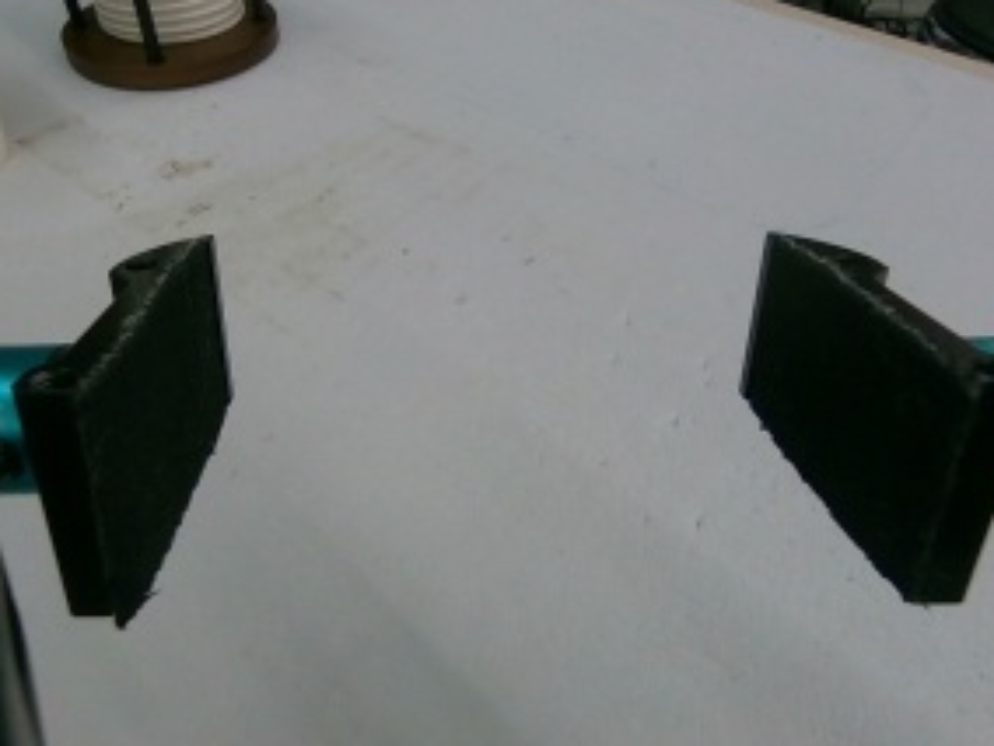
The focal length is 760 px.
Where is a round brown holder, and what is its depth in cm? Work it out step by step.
Position in the image: (110, 61)
Edges: (68, 54), (278, 35)
Apparent size = √((278 - 68)² + (54 - 35)²) = 211 px
Real size ≈ 10.0 cm
Depth = focal length × real size / apparent size = 760 × 10.0 / 211 = 36.0 cm
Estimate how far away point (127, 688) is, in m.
0.167
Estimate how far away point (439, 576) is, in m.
0.187
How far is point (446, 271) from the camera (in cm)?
26.8
